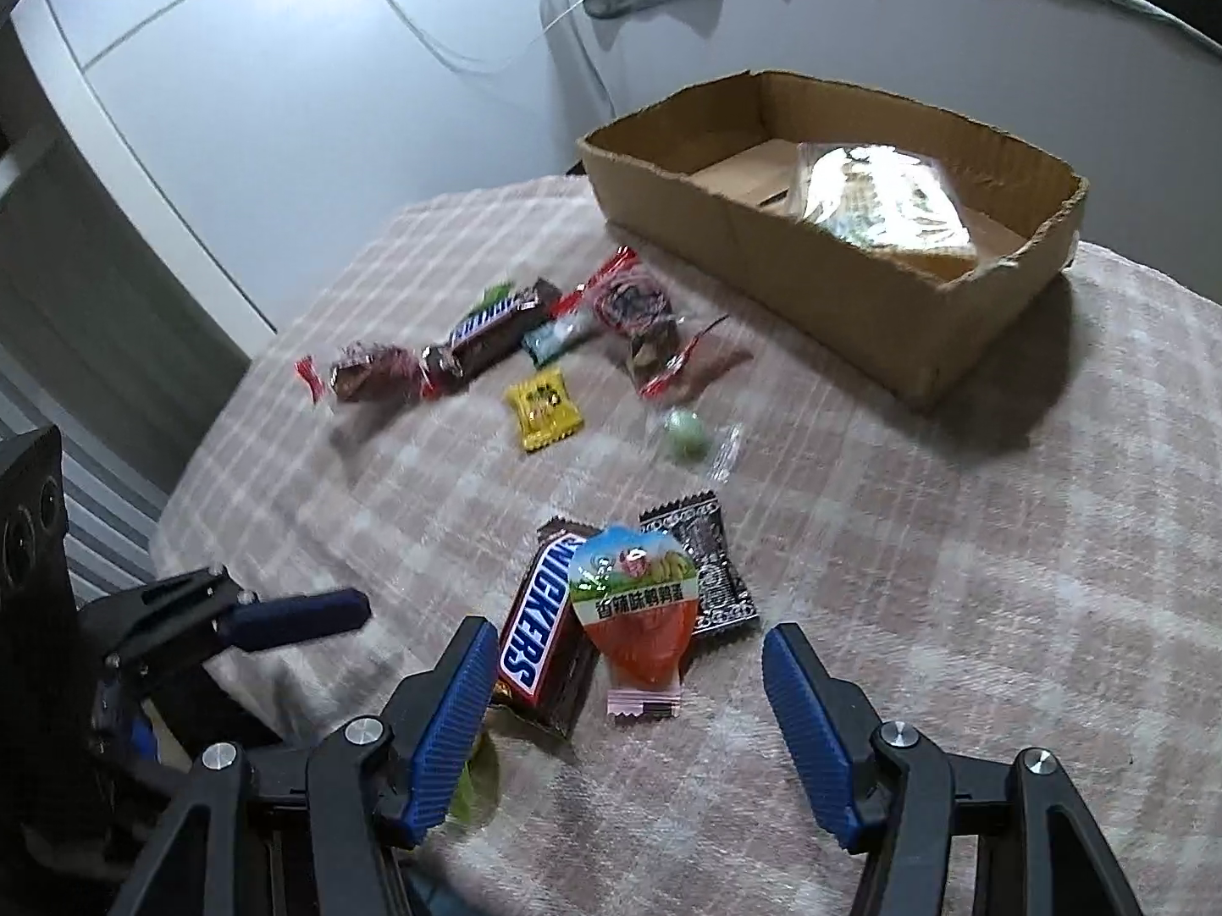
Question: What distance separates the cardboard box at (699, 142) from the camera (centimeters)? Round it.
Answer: roughly 31 centimeters

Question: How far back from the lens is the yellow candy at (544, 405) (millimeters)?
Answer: roughly 228 millimeters

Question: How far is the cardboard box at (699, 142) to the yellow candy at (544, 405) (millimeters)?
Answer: roughly 244 millimeters

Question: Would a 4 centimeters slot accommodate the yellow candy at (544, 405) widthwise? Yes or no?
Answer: yes

